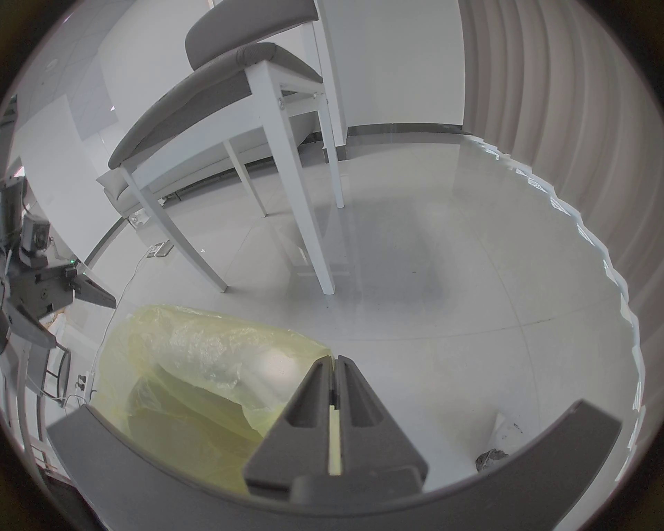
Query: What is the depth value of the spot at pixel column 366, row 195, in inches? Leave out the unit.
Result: 27.2
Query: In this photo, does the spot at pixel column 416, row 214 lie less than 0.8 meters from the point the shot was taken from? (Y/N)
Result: Y
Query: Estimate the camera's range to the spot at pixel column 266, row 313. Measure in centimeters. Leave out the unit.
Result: 41.9
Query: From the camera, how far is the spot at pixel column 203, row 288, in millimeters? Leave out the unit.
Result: 519
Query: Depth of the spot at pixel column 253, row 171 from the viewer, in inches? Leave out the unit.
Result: 50.5
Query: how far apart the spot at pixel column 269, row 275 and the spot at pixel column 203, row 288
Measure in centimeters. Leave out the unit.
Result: 25.7
